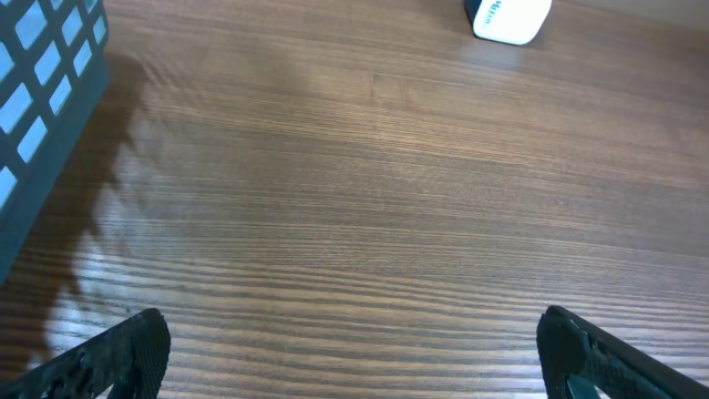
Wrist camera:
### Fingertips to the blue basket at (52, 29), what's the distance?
9.0 inches

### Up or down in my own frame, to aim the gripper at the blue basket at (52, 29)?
up

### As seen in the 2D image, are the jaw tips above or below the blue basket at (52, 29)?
below

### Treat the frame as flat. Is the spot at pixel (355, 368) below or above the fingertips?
below

